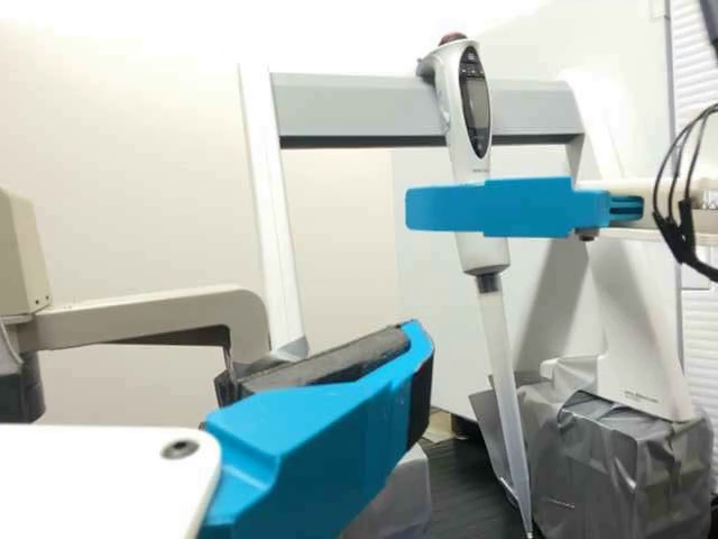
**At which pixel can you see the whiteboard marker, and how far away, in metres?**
The camera can't see the whiteboard marker from here.

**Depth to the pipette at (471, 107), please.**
0.334m

